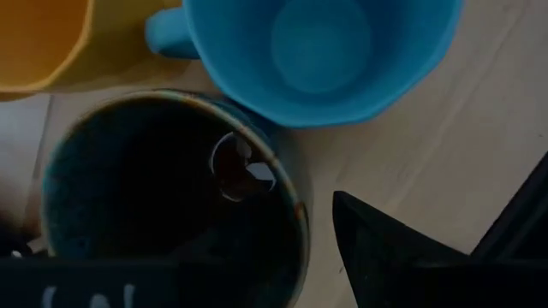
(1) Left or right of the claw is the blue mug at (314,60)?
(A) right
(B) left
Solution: A
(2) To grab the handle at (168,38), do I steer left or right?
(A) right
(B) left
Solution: B
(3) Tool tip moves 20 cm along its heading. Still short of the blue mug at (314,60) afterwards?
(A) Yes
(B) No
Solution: B
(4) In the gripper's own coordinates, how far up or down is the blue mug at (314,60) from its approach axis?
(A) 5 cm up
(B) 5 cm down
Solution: A
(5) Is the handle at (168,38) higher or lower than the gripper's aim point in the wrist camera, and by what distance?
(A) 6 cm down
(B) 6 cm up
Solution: B
